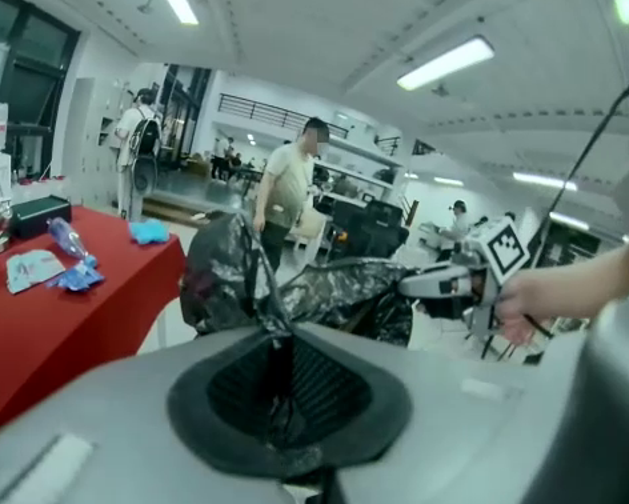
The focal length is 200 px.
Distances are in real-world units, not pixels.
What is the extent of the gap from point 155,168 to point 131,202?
1.680 ft

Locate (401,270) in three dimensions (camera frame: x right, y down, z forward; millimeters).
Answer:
(132, 28, 303)

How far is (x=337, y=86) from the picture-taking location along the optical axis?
2.958m

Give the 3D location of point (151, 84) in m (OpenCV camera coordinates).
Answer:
(-3.224, -3.406, 2.399)

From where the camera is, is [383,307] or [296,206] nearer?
[383,307]

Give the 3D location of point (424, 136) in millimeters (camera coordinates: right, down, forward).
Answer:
(2410, -2335, 3682)

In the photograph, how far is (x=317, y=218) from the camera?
7.764ft

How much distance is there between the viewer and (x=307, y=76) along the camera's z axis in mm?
2763

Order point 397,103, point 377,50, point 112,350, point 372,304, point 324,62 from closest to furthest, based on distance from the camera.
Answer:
point 372,304
point 112,350
point 377,50
point 324,62
point 397,103

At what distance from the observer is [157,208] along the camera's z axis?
101.45 inches

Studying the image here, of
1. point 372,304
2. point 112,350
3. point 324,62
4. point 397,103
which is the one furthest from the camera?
point 397,103

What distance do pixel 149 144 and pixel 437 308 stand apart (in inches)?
103.99

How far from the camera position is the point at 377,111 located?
10.901 feet

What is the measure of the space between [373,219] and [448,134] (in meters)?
3.175

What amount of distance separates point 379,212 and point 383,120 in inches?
116.52

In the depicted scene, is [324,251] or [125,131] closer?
[125,131]

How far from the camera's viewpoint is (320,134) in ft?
4.596

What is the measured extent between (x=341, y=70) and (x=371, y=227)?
8.869 ft

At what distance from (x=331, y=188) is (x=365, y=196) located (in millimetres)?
734

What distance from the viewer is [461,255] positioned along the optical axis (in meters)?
0.304

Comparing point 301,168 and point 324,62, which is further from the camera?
point 324,62

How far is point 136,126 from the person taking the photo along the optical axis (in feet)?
4.510

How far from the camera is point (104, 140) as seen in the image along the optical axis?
1627 millimetres
